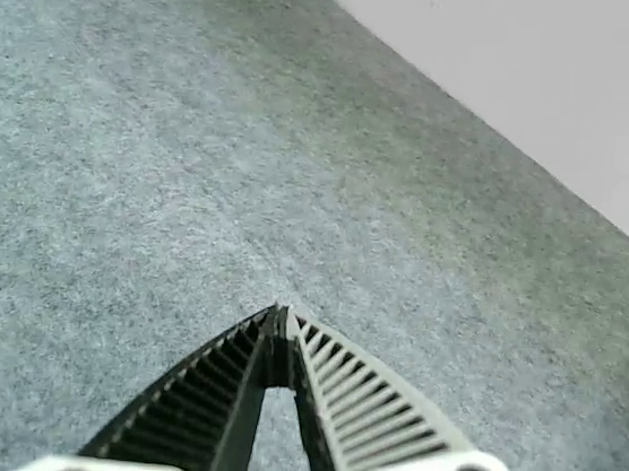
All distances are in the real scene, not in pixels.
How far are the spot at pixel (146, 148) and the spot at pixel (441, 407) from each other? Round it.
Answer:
~20 cm
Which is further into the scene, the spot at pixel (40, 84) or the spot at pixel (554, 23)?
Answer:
The spot at pixel (554, 23)
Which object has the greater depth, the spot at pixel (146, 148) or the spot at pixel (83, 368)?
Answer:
The spot at pixel (146, 148)
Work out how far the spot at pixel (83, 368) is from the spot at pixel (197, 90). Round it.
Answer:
~20 cm
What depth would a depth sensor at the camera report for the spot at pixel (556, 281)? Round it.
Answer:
~33 cm
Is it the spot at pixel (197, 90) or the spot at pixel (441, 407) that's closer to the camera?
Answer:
The spot at pixel (441, 407)
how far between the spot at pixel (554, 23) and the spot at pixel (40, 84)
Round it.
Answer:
~37 cm
